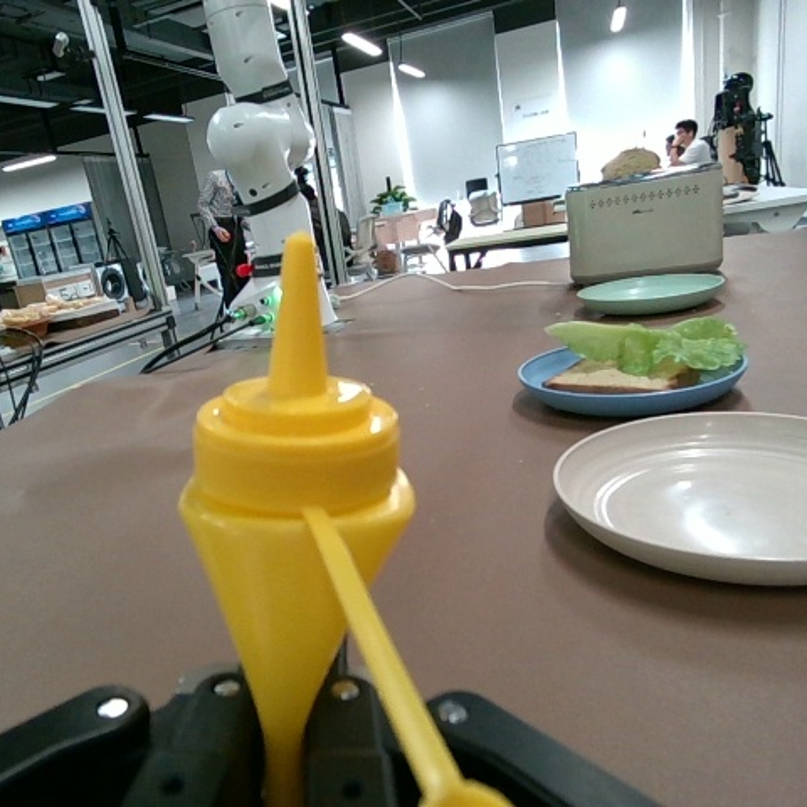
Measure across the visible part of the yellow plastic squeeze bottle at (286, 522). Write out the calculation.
Actual size ≈ 4.0 cm
Opposite edges: (198, 549), (409, 487)
Size in the image = √((409 - 198)² + (549 - 487)²) = 220 px
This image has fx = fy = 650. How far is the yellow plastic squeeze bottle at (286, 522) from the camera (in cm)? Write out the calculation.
Distance = focal length × actual size / size in the image = 650 × 4.0 / 220 = 11.8 cm
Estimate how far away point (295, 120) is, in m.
1.138
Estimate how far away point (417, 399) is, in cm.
69.8
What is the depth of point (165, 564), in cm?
43.5
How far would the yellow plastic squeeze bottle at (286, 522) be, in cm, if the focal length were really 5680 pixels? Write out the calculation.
Distance = focal length × actual size / size in the image = 5680 × 4.0 / 220 = 103.3 cm
